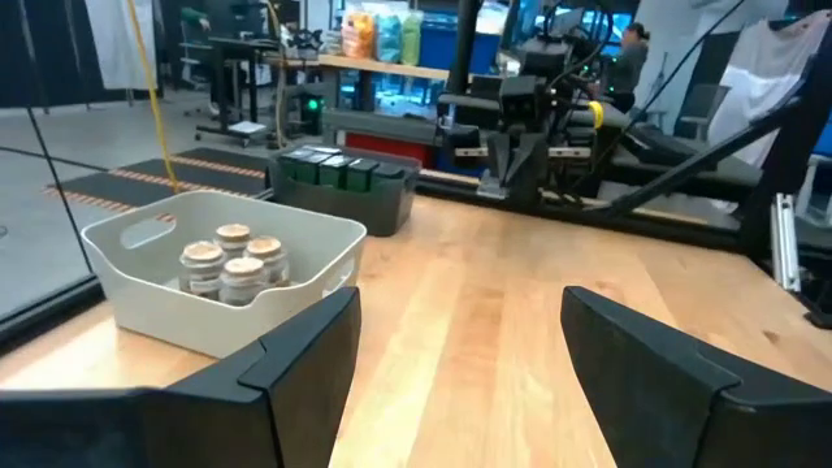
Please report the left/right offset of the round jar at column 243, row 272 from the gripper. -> Left 5.9 in.
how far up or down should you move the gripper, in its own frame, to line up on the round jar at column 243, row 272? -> Down 3.3 in.
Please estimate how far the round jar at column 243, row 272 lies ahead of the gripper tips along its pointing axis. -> 8.1 in.
